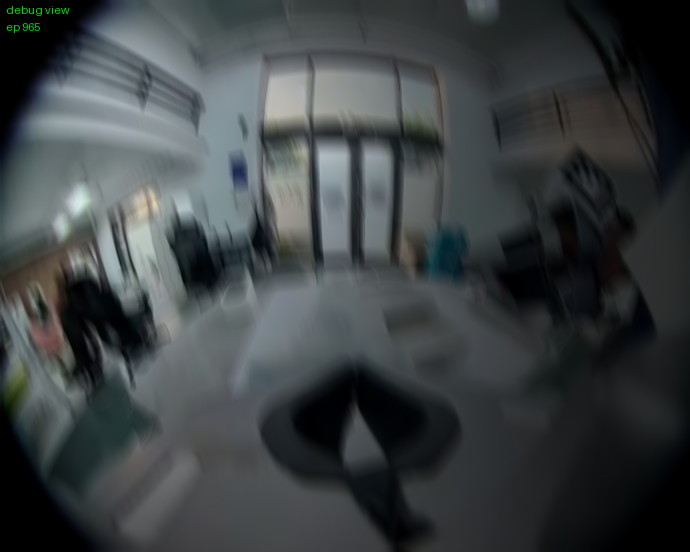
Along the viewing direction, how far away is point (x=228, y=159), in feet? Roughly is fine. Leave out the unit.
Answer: 7
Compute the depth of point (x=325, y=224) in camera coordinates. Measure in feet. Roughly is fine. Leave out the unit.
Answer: 10
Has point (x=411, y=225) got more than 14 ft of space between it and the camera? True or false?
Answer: false
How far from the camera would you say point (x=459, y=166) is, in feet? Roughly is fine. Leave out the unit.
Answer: 8
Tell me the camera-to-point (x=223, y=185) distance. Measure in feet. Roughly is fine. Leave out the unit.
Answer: 7
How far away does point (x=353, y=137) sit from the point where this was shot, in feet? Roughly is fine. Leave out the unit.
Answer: 7
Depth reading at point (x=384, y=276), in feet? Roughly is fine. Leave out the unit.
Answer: 2
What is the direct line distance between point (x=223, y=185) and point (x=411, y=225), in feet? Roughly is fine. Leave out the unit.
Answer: 12
